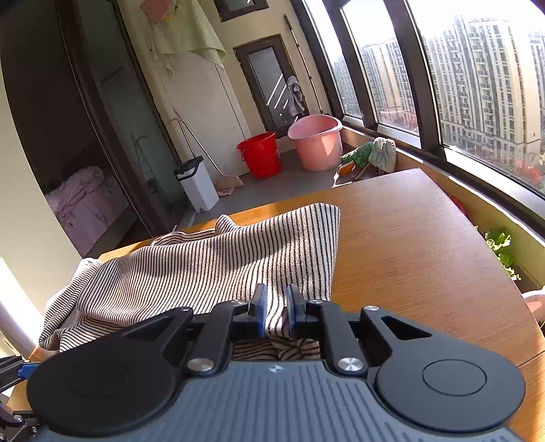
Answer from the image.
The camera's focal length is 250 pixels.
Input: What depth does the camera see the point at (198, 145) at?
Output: It's about 2.09 m away.
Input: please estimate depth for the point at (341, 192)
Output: Maybe 0.30 m.
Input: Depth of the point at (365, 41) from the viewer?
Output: 1.11 m from the camera.
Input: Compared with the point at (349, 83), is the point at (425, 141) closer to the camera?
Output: yes
